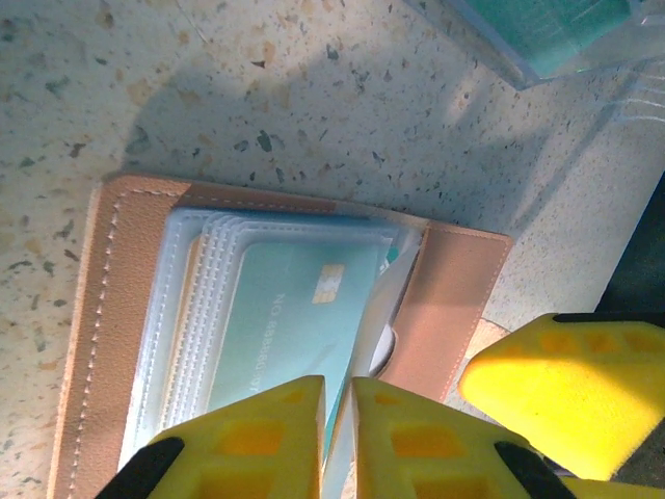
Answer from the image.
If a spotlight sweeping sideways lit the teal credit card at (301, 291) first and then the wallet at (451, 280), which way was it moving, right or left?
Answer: right
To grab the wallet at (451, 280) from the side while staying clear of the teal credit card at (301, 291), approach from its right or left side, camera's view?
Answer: right
